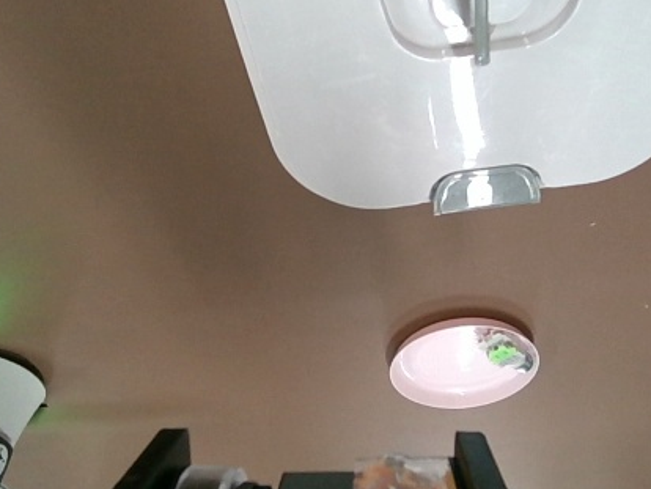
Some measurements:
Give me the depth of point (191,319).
705 millimeters
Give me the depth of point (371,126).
328 millimeters
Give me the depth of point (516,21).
286 millimeters
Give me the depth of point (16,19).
452 millimeters
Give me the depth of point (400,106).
319 millimeters
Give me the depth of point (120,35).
459 millimeters
